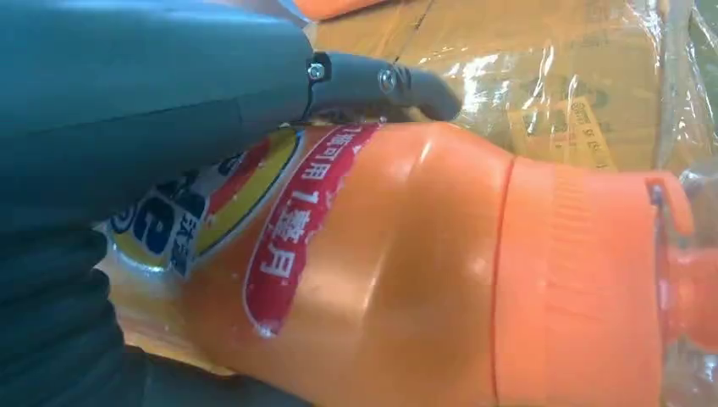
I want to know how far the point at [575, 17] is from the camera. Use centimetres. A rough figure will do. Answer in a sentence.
The distance between the lens and the point at [575, 17] is 20 centimetres.
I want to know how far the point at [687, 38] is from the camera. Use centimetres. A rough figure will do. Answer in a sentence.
The distance between the lens and the point at [687, 38] is 16 centimetres.
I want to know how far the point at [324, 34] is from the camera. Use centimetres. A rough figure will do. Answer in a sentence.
The distance between the lens and the point at [324, 34] is 32 centimetres.
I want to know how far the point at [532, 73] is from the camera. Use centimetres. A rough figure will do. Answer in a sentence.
The distance between the lens and the point at [532, 73] is 18 centimetres.
